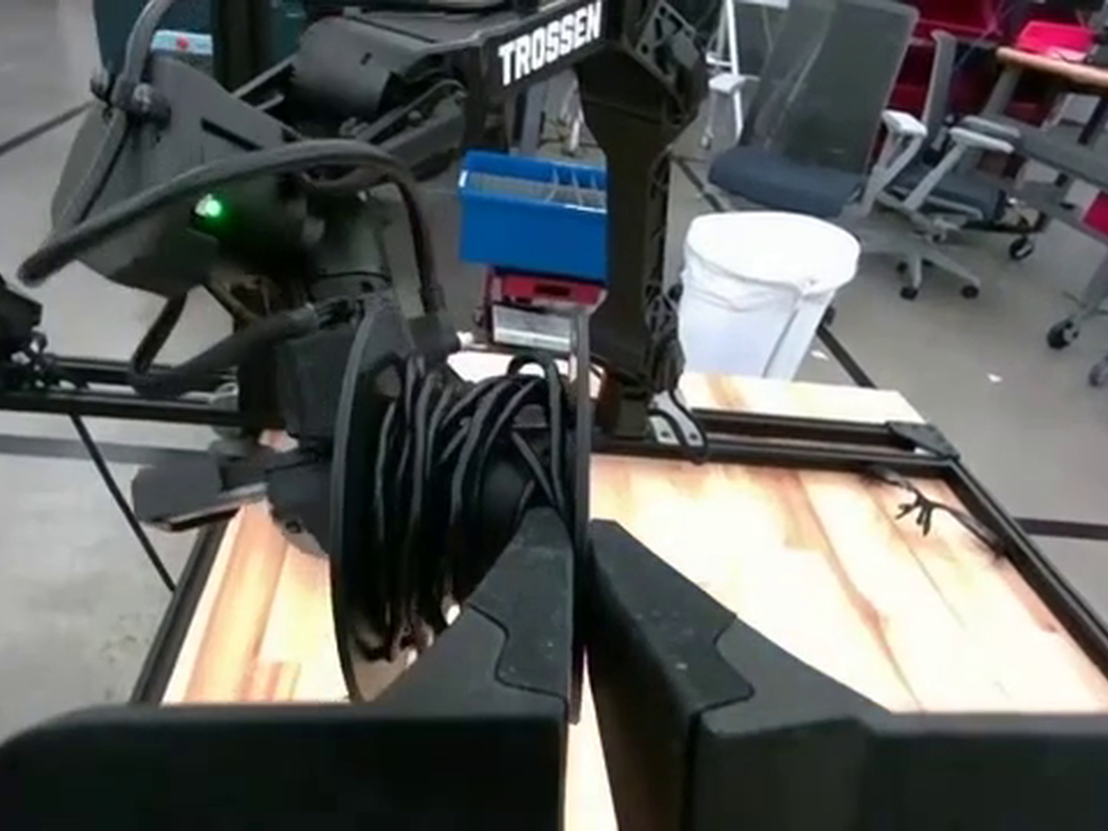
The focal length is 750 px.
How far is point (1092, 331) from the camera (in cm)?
320.1
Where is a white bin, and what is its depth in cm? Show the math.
Pixel: (760, 292)
Opposite edges: (682, 287), (832, 300)
Size in the image = √((832 − 682)² + (300 − 287)²) = 151 px
Real size ≈ 38.2 cm
Distance from the camera = focal length × real size / size in the image = 750 × 38.2 / 151 = 189.7 cm
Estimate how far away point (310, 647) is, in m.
0.528
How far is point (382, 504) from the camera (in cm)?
11.7
